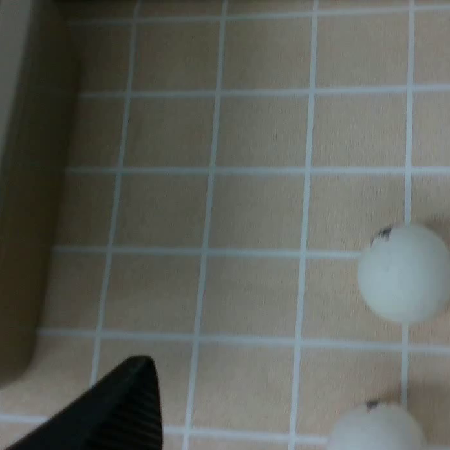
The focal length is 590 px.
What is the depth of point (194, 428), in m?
0.262
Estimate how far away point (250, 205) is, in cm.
28.0
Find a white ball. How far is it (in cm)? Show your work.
Pixel: (406, 266)
Opposite edges: (399, 226), (412, 322)
Size in the image = sqrt((412 - 399)**2 + (322 - 226)**2) = 97 px
Physical size ~ 3.9 cm
Distance = focal length * physical size / size in the image = 590 * 3.9 / 97 = 23.7 cm
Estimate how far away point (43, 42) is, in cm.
24.9
